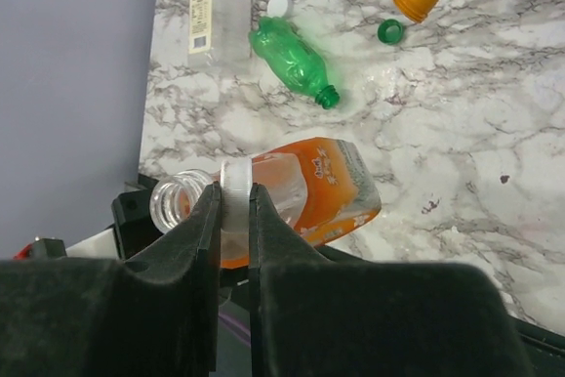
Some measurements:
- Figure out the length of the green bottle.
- It's about 0.157 metres long.
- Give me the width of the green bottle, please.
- I'd estimate 0.057 metres.
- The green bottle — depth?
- I'd say 0.503 metres.
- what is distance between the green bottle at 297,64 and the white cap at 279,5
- About 0.126 metres.
